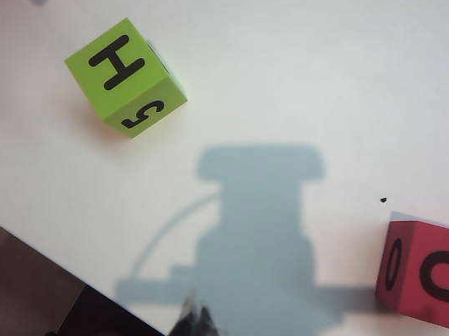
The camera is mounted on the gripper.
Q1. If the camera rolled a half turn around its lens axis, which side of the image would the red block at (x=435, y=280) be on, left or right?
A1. Left

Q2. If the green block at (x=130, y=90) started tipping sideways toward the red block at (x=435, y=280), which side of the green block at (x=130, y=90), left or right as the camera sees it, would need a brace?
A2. Right

